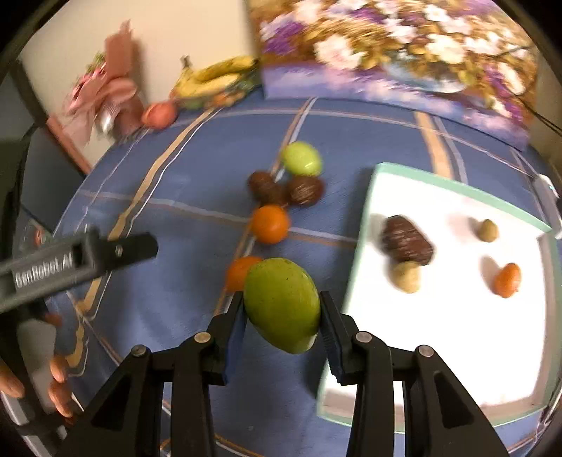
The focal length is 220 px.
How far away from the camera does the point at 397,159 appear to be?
220mm

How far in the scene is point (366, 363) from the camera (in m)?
0.061

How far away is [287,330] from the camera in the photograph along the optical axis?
9.3cm

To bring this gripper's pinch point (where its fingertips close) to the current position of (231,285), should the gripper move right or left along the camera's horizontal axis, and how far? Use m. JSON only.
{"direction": "left", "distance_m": 0.040}

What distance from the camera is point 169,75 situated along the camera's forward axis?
0.417m

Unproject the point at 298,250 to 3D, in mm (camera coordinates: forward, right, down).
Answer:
(195, 17, 9)

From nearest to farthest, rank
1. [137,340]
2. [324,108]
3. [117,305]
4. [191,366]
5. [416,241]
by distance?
[191,366] < [416,241] < [137,340] < [117,305] < [324,108]

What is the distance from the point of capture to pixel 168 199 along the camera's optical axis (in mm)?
266

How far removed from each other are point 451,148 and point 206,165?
35.9 cm

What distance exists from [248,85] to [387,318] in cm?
48.4

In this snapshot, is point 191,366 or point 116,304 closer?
point 191,366

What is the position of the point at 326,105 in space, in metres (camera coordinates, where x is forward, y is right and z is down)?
(0.311, 0.080, -0.233)

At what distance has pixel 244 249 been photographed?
0.676ft

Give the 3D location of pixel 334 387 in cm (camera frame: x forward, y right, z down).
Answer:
(13.1, 4.1, 11.0)

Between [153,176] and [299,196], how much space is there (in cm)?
26.3

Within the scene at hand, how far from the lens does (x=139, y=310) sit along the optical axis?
0.193 meters

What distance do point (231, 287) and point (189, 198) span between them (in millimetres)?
152

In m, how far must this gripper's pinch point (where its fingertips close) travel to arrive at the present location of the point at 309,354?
0.059

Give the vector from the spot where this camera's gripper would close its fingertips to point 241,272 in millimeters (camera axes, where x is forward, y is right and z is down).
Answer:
(35, -31, -12)

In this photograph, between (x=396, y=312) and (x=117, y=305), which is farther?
(x=117, y=305)

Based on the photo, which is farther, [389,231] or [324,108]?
[324,108]

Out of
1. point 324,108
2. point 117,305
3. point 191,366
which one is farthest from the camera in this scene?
point 324,108

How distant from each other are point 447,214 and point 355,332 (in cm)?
18.9

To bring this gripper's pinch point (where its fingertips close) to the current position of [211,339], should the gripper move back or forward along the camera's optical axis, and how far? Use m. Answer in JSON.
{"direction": "back", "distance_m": 0.055}

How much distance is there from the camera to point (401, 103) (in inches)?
10.99

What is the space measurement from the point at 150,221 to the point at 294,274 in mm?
241

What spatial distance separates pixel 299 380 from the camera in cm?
14.0
